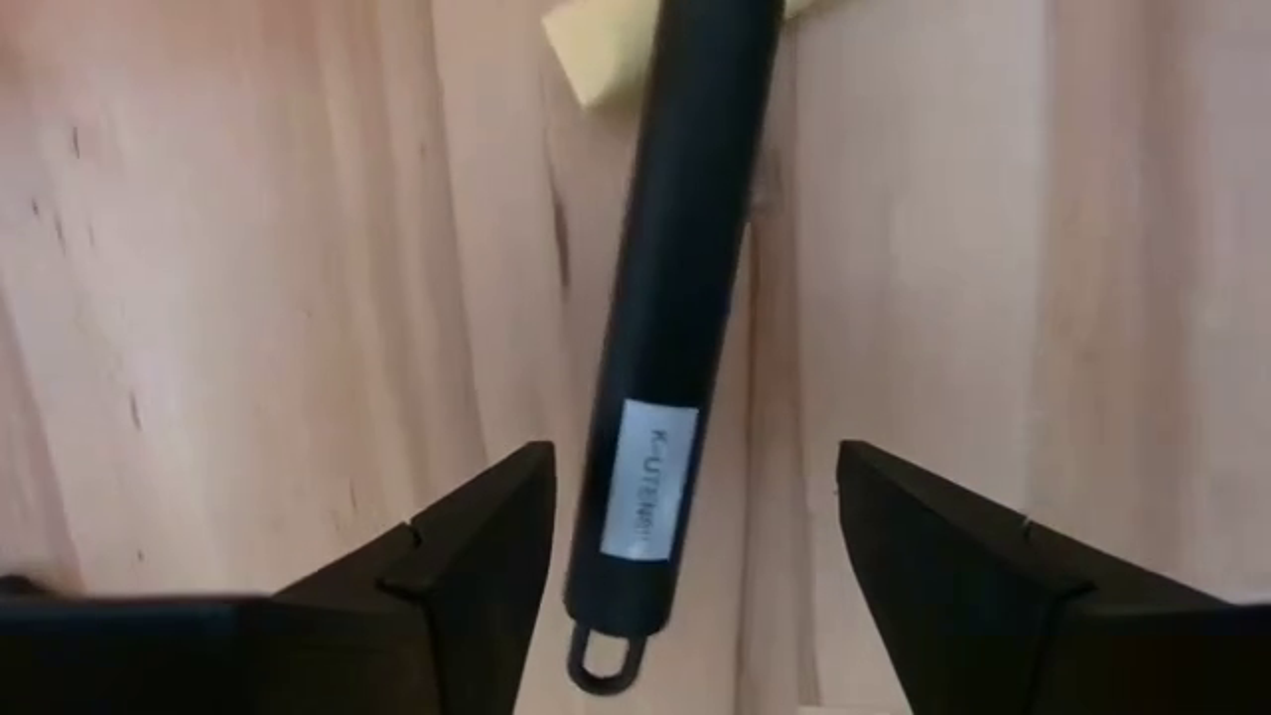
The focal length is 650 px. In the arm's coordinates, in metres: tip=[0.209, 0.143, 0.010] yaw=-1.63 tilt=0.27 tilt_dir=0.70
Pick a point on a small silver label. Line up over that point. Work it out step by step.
Small silver label: pixel (656, 433)
Where the gripper would land: (699, 475)
Gap right in the picture: about -0.006 m
Gap up in the picture: about 0.008 m
Picture right, in the arm's axes = (cos(yaw), sin(yaw)) = (cos(-1.63), sin(-1.63)) = (-0.059, -0.998)
Picture up, in the arm's axes = (-sin(yaw), cos(yaw)) = (0.998, -0.059)
Move = gap right * picture right + gap up * picture up = -0.006 * (-0.059, -0.998) + 0.008 * (0.998, -0.059) = (0.008, 0.006) m
Goal = tip + move = (0.209, 0.143) + (0.008, 0.006) = (0.217, 0.149) m
Length of the move = sqrt(0.008^2 + 0.006^2) = 0.010 m
Lined up to begin with (within 0.02 m)? 0.010 < 0.02, so yes
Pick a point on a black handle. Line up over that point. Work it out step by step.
Black handle: pixel (717, 32)
Where the gripper would land: (699, 475)
Gap right in the picture: about 0.003 m
Gap up in the picture: about 0.070 m
Picture right, in the arm's axes = (cos(yaw), sin(yaw)) = (cos(-1.63), sin(-1.63)) = (-0.059, -0.998)
Picture up, in the arm's axes = (-sin(yaw), cos(yaw)) = (0.998, -0.059)
Move = gap right * picture right + gap up * picture up = 0.003 * (-0.059, -0.998) + 0.070 * (0.998, -0.059) = (0.070, -0.007) m
Goal = tip + move = (0.209, 0.143) + (0.070, -0.007) = (0.279, 0.136) m
Length of the move = sqrt(0.070^2 + (-0.007)^2) = 0.070 m
Lined up to begin with (within 0.02 m)? 0.070 >= 0.02, so no
